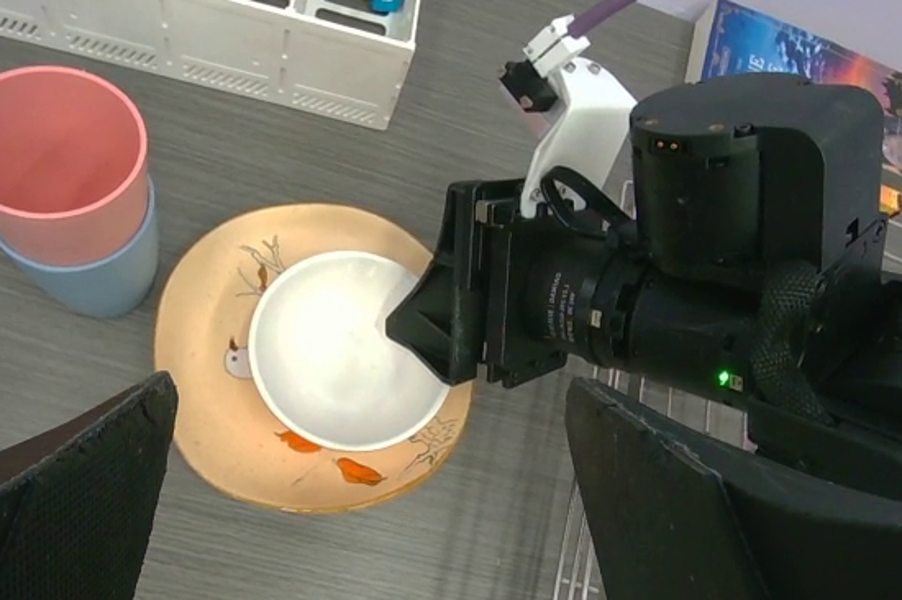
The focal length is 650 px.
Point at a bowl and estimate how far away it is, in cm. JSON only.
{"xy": [348, 389], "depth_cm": 39.0}
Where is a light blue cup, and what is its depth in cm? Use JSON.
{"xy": [107, 287], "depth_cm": 34.1}
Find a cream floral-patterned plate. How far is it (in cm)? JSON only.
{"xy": [232, 438], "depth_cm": 37.6}
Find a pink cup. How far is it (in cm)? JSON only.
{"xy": [46, 140], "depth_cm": 31.2}
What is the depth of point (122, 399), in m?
0.13
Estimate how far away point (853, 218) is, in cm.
19.4
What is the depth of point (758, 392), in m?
0.21
